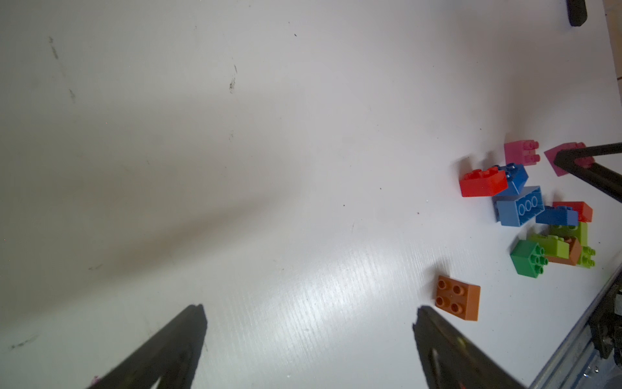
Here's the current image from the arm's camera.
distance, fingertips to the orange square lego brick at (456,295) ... 0.202 meters.
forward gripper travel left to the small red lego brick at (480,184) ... 0.154 meters.
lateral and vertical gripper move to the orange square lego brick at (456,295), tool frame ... Right: 0.150 meters / down: 0.099 meters.
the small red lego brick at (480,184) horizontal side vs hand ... Right.
